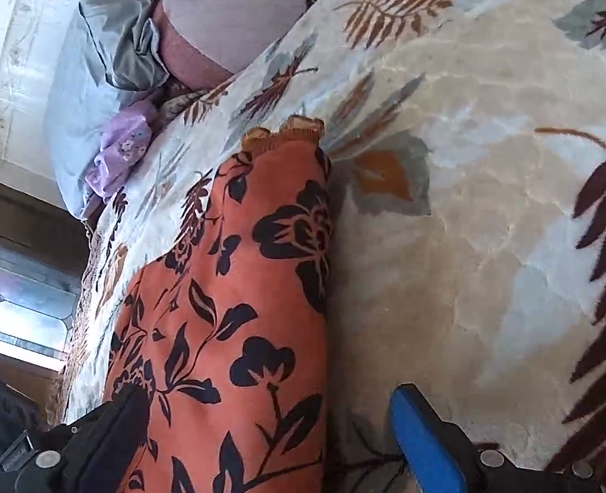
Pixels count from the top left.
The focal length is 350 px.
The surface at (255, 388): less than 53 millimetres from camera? no
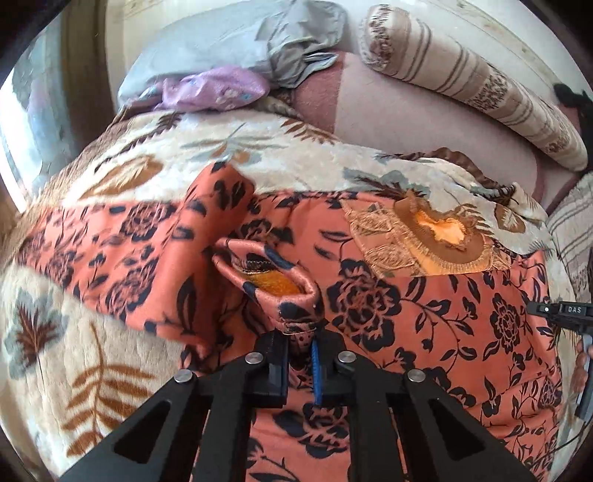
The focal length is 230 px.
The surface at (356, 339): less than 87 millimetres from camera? no
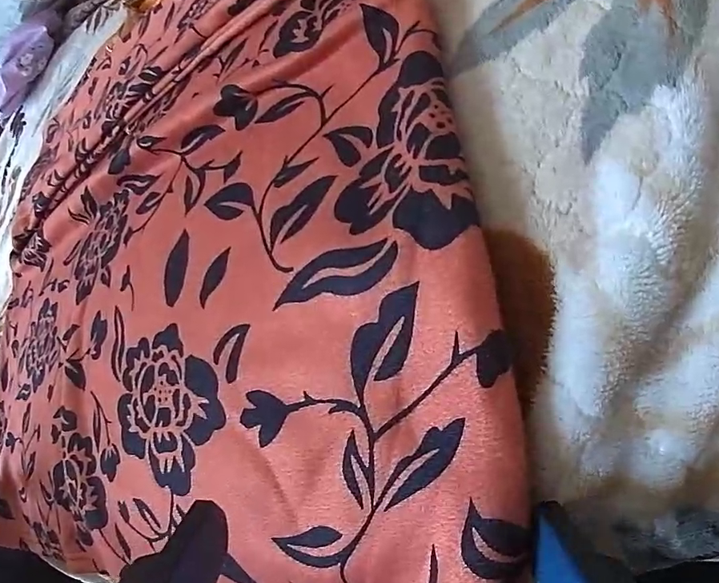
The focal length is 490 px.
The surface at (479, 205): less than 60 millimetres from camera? no
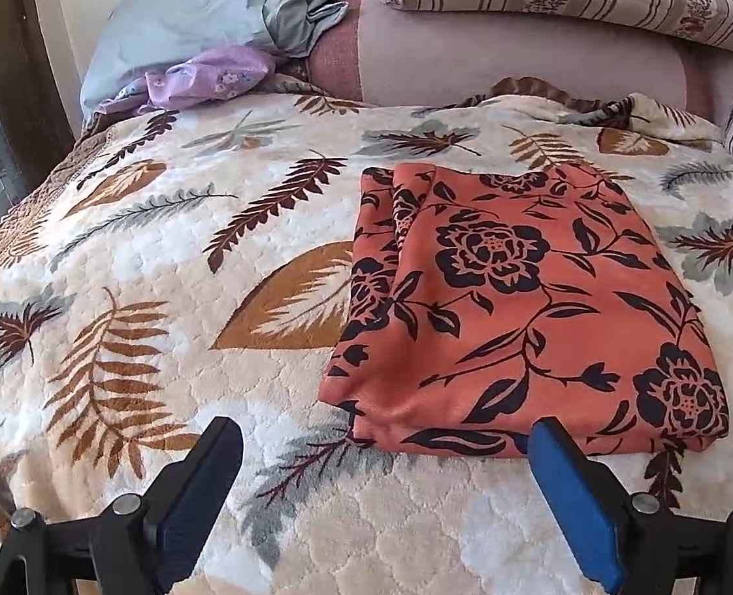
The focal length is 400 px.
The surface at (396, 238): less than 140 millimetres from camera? no
